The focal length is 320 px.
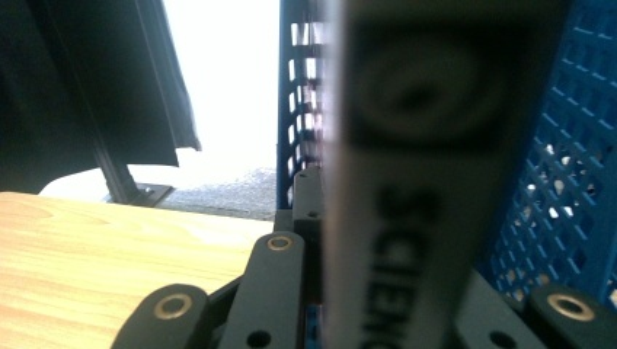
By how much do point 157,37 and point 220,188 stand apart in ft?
2.64

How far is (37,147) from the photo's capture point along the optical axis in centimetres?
123.9

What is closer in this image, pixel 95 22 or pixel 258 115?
pixel 95 22

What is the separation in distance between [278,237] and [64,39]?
150.0 centimetres

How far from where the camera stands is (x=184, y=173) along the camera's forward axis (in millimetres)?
1734

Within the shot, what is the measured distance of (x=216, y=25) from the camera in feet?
5.15

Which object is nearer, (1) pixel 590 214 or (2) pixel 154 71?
(1) pixel 590 214

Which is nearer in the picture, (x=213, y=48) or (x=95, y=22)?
(x=95, y=22)

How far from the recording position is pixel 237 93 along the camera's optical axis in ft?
5.72

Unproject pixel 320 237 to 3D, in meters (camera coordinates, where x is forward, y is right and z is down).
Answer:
(0.085, 0.004, 0.017)

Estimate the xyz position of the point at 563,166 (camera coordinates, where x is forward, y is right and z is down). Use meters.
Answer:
(0.189, 0.154, -0.005)

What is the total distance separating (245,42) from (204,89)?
366 millimetres

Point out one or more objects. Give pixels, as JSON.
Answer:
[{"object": "book", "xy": [438, 181]}]

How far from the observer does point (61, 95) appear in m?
1.25

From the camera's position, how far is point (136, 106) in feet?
4.34

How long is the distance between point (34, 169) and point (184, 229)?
50.01 inches

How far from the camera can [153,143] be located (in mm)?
1404

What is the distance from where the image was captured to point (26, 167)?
4.020 ft
